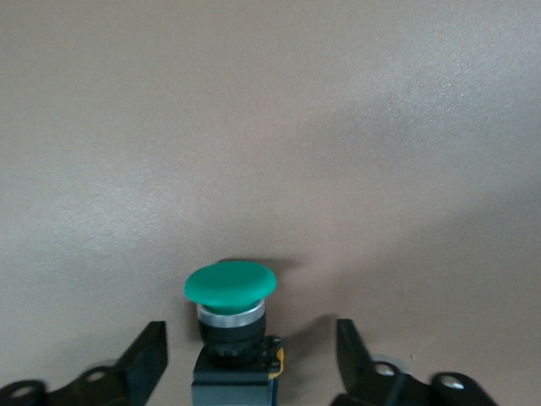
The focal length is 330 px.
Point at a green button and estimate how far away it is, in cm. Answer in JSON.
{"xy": [228, 288], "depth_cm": 13.2}
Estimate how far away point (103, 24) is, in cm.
15.0
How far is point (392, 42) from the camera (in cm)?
14.4
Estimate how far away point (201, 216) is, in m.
0.156
